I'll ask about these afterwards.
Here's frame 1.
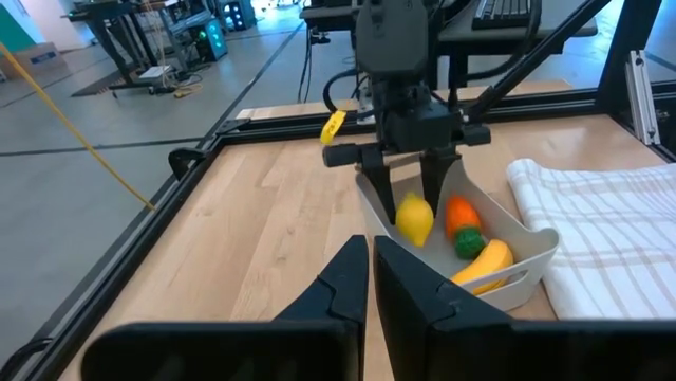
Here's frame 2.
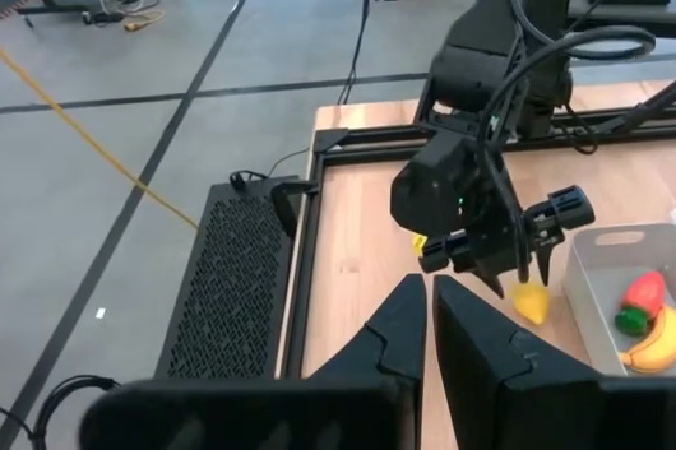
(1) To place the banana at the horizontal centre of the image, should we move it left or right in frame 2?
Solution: left
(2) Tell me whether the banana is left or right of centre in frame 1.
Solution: right
